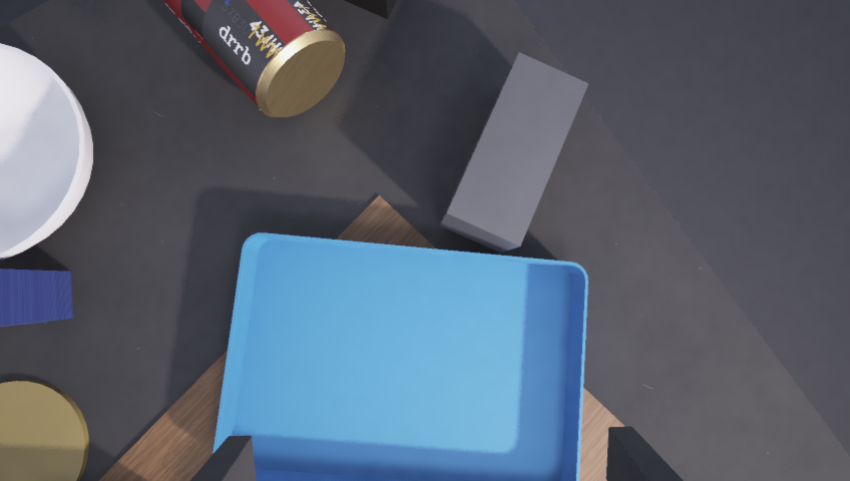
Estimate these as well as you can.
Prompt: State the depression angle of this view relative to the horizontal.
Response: 83°

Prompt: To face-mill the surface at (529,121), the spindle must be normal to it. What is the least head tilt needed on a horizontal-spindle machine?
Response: 90°

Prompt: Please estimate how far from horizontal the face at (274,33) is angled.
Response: 2°

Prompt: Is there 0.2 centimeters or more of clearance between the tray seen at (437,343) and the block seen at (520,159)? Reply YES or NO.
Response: YES

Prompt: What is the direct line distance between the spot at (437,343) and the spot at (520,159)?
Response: 14.2 centimeters

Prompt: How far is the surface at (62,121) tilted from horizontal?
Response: 30°

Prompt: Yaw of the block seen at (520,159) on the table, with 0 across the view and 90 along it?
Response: 66°

